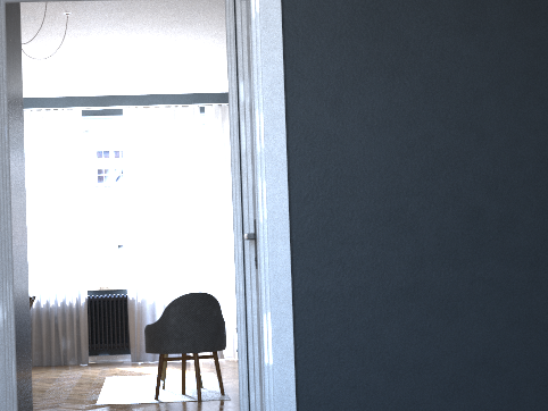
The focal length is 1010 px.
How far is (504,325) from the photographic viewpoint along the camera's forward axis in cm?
356

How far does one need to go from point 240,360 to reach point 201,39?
5004 mm

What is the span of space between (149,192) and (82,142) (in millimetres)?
911

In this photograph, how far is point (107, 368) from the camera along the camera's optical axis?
10192 millimetres

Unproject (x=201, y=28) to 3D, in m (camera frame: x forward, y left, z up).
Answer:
(8.51, 0.61, 1.48)

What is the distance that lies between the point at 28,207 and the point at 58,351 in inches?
62.5

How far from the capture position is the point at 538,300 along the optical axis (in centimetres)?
358

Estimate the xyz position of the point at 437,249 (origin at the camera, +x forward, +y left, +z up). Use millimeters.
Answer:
(3550, -563, -153)

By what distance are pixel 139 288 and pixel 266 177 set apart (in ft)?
24.6

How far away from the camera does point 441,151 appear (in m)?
3.58

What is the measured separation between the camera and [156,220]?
35.6 ft

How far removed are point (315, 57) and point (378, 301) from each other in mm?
873

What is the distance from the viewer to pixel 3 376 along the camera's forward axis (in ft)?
13.8

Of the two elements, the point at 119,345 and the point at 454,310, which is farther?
the point at 119,345

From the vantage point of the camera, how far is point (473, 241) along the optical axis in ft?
11.7

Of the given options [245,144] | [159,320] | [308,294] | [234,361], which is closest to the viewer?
[308,294]

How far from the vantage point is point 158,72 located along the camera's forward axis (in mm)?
10220

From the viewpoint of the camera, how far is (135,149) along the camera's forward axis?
1090cm

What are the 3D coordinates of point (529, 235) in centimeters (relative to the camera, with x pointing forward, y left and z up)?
(359, -88, -11)

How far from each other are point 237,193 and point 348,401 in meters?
1.26

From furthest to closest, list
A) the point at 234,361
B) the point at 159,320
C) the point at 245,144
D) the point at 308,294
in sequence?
1. the point at 234,361
2. the point at 159,320
3. the point at 245,144
4. the point at 308,294

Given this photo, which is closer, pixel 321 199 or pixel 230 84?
pixel 321 199

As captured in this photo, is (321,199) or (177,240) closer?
(321,199)
